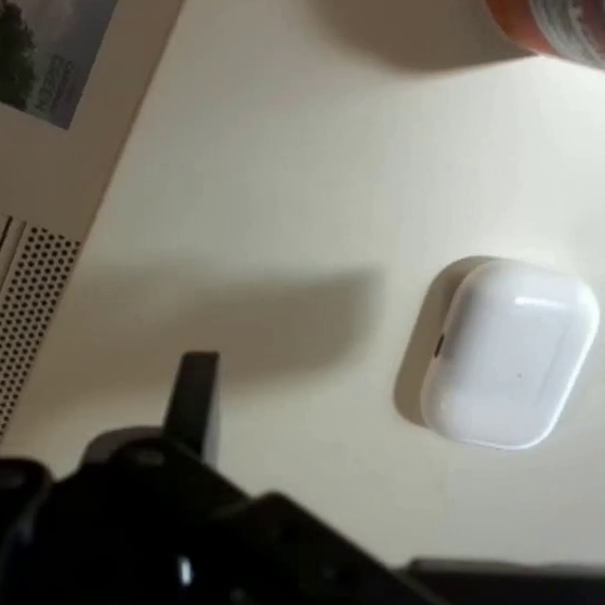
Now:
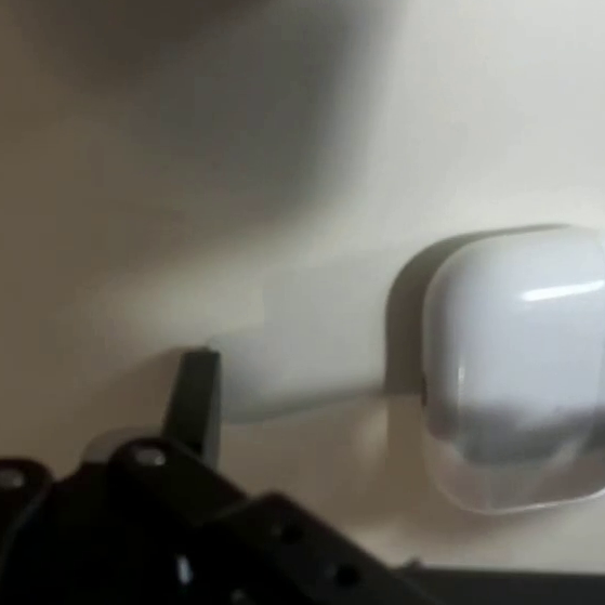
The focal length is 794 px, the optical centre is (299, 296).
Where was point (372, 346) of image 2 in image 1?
[411, 313]
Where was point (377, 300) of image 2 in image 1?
[424, 282]
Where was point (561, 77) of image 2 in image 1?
[576, 179]
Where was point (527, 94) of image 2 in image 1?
[555, 183]
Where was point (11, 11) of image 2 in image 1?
[294, 31]
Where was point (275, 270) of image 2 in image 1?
[373, 238]
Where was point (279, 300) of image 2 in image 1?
[367, 259]
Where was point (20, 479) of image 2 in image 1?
on the gripper
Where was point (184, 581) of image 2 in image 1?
on the gripper
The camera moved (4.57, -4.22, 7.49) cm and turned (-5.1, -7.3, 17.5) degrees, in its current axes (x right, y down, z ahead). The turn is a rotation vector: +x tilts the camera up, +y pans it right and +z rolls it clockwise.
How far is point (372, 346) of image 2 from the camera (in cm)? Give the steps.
In image 1: (411, 313)
Lens distortion: small
With the camera's turn undone = (411, 313) rotated by (5.1, 7.3, -17.5) degrees = (505, 191)
Shift in y = 191 - 346 = -155 px
Pixels from centre = 191 - 296 = -105 px
Depth = (focal length · move down - pixels from centre · move ahead) / shift = (794 · (-4.22) - (-105) · 7.49) / (-155) = (-3350.68 - (-786.45)) / (-155) = -2564.23 / (-155) = 16.5 cm
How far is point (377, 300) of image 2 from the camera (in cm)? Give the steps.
In image 1: (424, 282)
Lens distortion: small
With the camera's turn undone = (424, 282) rotated by (5.1, 7.3, -17.5) degrees = (509, 156)
Shift in y = 156 - 300 = -144 px
Pixels from centre = 156 - 296 = -140 px
Depth = (focal length · move down - pixels from centre · move ahead) / shift = (794 · (-4.22) - (-140) · 7.49) / (-144) = (-3350.68 - (-1048.6)) / (-144) = -2302.08 / (-144) = 16.0 cm
